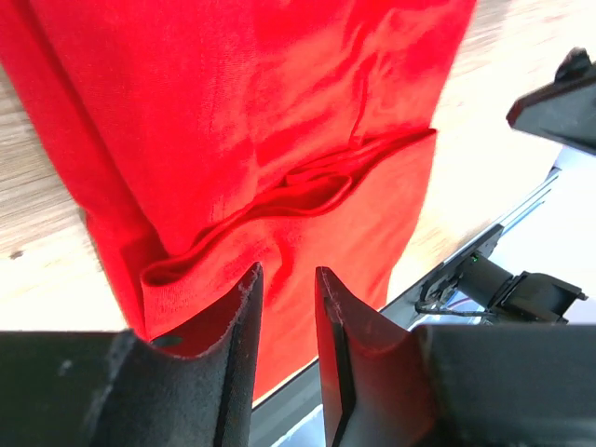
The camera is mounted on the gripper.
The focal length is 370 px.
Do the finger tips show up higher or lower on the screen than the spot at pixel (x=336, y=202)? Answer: Lower
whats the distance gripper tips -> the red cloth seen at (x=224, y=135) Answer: Approx. 6 cm
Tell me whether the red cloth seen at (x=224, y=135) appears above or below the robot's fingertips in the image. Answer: Above
